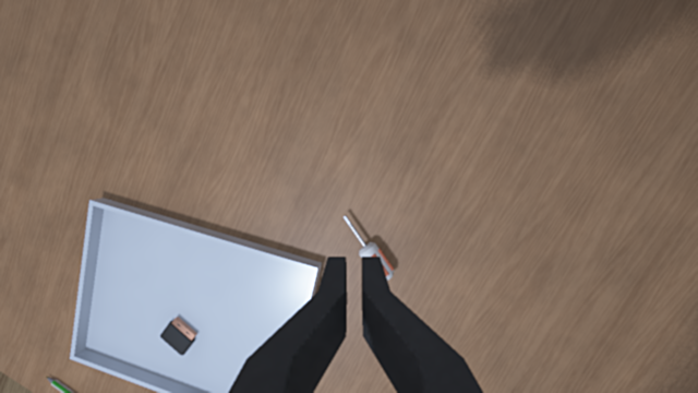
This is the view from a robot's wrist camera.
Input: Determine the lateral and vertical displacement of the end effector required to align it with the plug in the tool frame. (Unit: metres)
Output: Correction is 0.203 meters to the left and 0.229 meters down.
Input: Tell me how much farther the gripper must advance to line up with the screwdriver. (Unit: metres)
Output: Around 0.195 meters forward.
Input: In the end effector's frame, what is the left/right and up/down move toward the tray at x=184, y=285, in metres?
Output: Slide 0.197 meters to the left and 0.175 meters down.
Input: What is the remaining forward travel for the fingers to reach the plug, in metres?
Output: Roughly 0.208 meters.
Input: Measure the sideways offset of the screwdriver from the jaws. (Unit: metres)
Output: 0.020 meters to the right or so.
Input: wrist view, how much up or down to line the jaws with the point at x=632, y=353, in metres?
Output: Move 0.190 meters down.
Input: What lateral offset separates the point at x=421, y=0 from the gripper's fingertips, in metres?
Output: Around 0.065 meters to the right.
